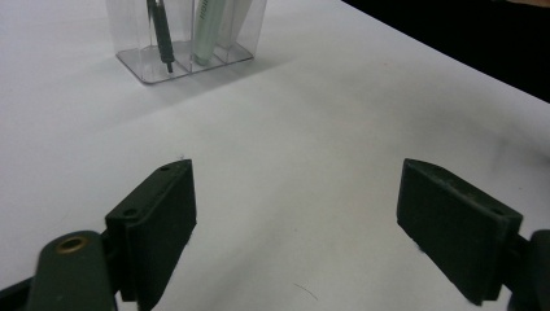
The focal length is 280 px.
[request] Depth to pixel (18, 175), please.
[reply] 15.5cm
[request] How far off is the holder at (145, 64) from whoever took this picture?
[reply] 22.0cm
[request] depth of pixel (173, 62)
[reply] 23.5cm
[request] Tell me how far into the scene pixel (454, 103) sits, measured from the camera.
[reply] 35.0cm
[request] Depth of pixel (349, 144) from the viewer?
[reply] 24.4cm
